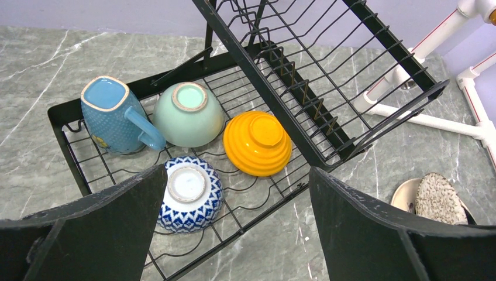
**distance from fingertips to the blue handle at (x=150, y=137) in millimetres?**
257

